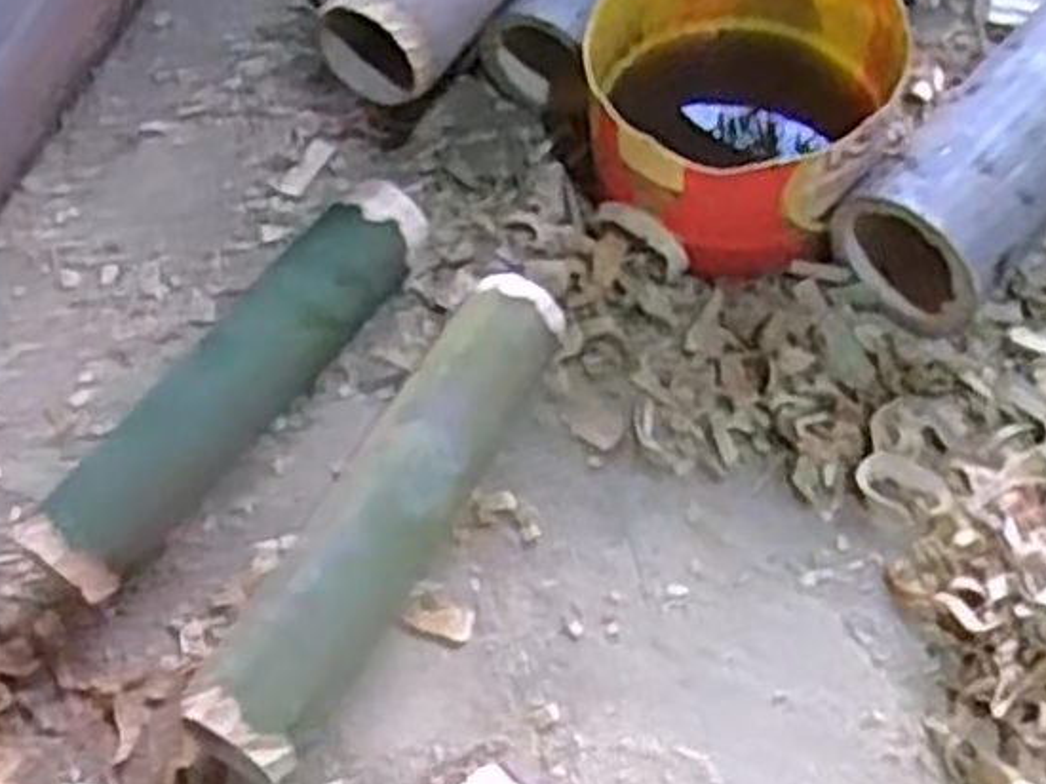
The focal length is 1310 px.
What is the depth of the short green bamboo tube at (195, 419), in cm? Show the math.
Edge pixels: (413, 201), (54, 571)
Real span ≈ 23.3 cm
Span in the image = √((413 - 54)² + (571 - 201)²) = 516 px
Depth = focal length · real span / span in the image = 1310 · 23.3 / 516 = 59.2 cm
